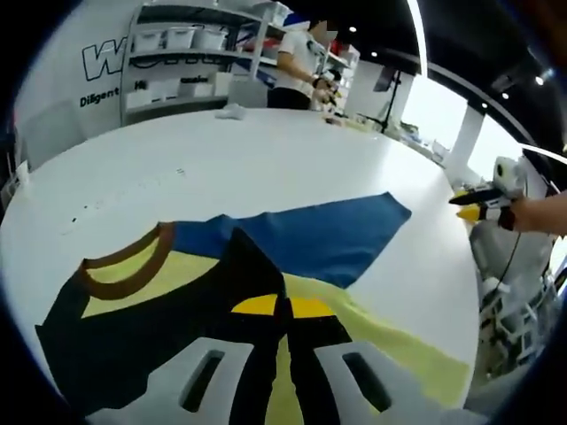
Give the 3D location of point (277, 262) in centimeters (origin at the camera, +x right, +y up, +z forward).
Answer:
(-1.0, -5.3, 19.4)

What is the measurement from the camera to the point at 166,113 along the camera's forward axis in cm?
170.9

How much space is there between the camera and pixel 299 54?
98.5 centimetres

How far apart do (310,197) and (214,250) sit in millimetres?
183

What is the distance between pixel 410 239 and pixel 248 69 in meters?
3.06

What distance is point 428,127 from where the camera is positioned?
3.63 m

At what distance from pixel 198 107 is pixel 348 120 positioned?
1929mm

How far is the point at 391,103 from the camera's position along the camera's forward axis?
147.9cm

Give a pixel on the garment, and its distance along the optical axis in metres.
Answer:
(328, 235), 0.247 metres

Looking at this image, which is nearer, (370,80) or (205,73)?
(205,73)

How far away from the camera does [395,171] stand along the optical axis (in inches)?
22.78

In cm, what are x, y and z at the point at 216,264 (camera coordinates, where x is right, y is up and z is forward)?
(-7.1, -5.2, 17.4)

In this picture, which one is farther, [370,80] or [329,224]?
[370,80]

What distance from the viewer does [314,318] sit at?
0.08m

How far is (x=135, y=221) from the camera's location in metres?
0.19

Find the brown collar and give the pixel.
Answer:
(124, 270)

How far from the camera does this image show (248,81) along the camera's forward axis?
6.058ft

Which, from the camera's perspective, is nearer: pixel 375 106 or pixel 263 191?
pixel 263 191

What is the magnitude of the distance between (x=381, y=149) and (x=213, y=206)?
0.86 metres
